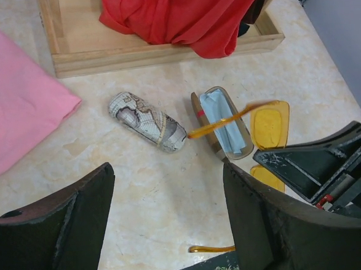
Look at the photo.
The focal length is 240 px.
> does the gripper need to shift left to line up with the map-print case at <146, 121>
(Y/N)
Y
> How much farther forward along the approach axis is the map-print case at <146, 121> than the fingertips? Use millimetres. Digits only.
223
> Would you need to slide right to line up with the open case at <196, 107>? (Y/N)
Y
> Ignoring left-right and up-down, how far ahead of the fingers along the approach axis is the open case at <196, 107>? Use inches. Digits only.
10.4
